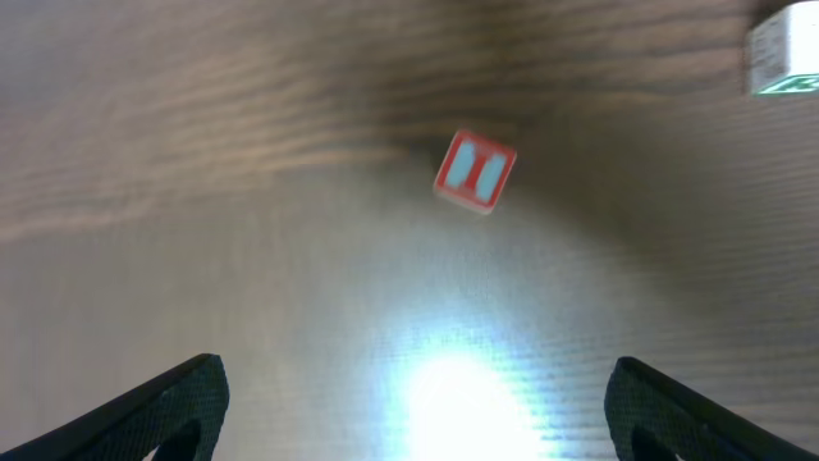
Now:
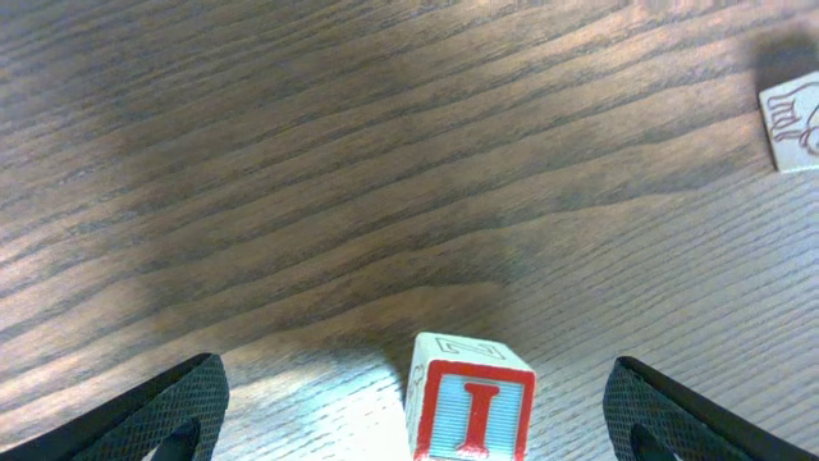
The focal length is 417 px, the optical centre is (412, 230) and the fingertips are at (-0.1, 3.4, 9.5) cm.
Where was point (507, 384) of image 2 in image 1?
[497, 154]
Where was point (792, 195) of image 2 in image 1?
[754, 115]
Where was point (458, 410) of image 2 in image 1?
[466, 164]
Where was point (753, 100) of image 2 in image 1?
[741, 39]
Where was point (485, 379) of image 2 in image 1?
[485, 149]
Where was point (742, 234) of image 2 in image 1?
[705, 134]
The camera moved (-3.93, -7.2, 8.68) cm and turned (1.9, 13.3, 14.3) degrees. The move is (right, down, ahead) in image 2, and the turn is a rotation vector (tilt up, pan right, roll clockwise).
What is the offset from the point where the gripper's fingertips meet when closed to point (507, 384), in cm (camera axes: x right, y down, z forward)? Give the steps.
Same point in image 1: (497, 154)
Lens distortion: small
With the camera's turn undone = (497, 154) rotated by (-1.9, -13.3, -14.3) degrees = (381, 163)
Disparity in y = 163 - 384 = -221 px
Pixels from centre = 163 - 230 = -67 px
Depth = (focal length * move down - pixels from centre * move ahead) / disparity = (417 * (-7.2) - (-67) * 8.68) / (-221) = (-3002.4 - (-581.56)) / (-221) = -2420.84 / (-221) = 11.0 cm
Right of the camera = (x - centre x) * depth / focal length = (507 - 412) * 11.0 / 417 = 2.5 cm
Down from the camera = (y - centre y) * depth / focal length = (384 - 230) * 11.0 / 417 = 4.1 cm
From the fingertips = (right, down, depth) - fingertips = (2.5, 4.1, 11.0) - (-0.1, 3.4, 9.5) = (2.6, 0.7, 1.5) cm
Would closing now pinch that exact spot? maybe
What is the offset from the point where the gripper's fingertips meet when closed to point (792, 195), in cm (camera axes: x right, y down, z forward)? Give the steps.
Same point in image 1: (754, 115)
Lens distortion: small
With the camera's turn undone = (754, 115) rotated by (-1.9, -13.3, -14.3) degrees = (584, 85)
Disparity in x = 584 - 792 = -208 px
Pixels from centre = 584 - 412 = 172 px
Depth = (focal length * move right - pixels from centre * move ahead) / disparity = (417 * (-3.93) - 172 * 8.68) / (-208) = (-1638.81 - 1492.96) / (-208) = -3131.77 / (-208) = 15.1 cm
Right of the camera ≈ 14.0 cm
Down from the camera ≈ -1.3 cm
From the fingertips = (right, down, depth) - fingertips = (14.0, -1.3, 15.1) - (-0.1, 3.4, 9.5) = (14.1, -4.7, 5.6) cm
Would closing now pinch that exact spot? no
